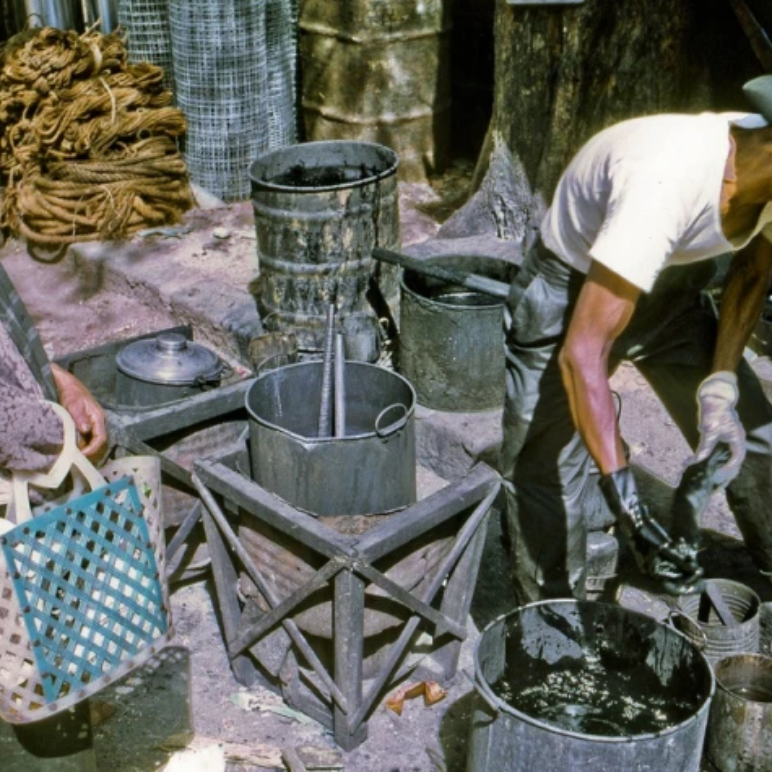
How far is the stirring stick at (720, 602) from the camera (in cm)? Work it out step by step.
Edges: (706, 581), (732, 628)
Physical size ~ 19.8 cm
Size in pixels = sqrt((732 - 706)**2 + (628 - 581)**2) = 54 px
Focal length ~ 1070 px
Depth = focal length * physical size / size in pixels = 1070 * 19.8 / 54 = 392.3 cm
